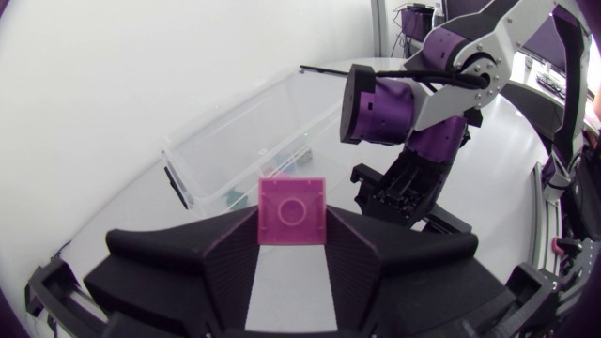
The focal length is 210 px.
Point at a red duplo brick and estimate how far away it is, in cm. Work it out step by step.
Position in the image: (293, 211)
Edge pixels: (291, 177), (291, 244)
Apparent span = 244 − 177 = 67 px
True span ≈ 3.2 cm
Depth = focal length × true span / apparent span = 210 × 3.2 / 67 = 10.0 cm
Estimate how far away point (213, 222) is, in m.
0.069
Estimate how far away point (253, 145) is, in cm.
39.1
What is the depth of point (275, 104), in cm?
39.9
